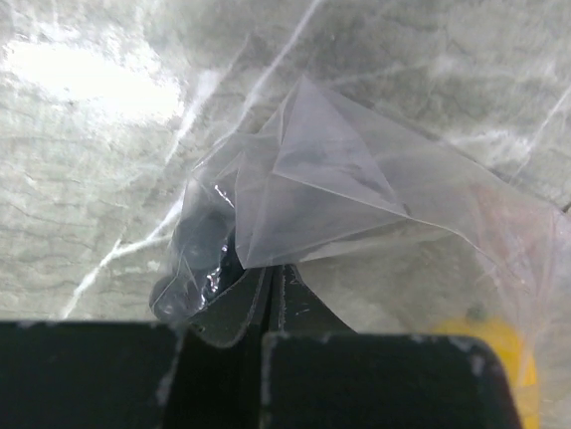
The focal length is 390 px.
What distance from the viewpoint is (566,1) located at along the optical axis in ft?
0.367

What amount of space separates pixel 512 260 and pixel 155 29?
0.164 meters

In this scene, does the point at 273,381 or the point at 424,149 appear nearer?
the point at 273,381

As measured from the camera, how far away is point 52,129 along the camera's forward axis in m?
0.119

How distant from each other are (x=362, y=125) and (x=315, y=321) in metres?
0.072

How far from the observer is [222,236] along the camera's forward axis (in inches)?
5.69

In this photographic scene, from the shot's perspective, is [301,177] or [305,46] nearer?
[305,46]

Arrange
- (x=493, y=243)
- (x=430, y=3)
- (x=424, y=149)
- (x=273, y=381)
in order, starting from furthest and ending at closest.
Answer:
(x=493, y=243), (x=424, y=149), (x=430, y=3), (x=273, y=381)

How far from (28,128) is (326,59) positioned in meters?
0.092

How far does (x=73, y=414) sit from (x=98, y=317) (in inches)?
5.89

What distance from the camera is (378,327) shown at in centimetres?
18.3

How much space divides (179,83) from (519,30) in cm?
10.4

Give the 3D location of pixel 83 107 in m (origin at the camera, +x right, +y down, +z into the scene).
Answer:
(-0.060, -0.032, 0.116)

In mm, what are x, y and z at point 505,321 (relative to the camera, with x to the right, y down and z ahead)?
(107, 52, 186)

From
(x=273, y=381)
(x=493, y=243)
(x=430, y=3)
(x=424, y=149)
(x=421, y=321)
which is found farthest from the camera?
(x=421, y=321)

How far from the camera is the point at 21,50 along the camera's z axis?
0.349 ft

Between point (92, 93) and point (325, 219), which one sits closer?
point (92, 93)

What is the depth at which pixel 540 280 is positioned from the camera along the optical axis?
0.175 metres

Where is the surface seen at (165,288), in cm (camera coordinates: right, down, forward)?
(-4.7, 2.9, 15.5)

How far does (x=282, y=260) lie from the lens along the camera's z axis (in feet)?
0.426

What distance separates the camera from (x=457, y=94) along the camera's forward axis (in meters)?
0.124

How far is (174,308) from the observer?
0.509 ft
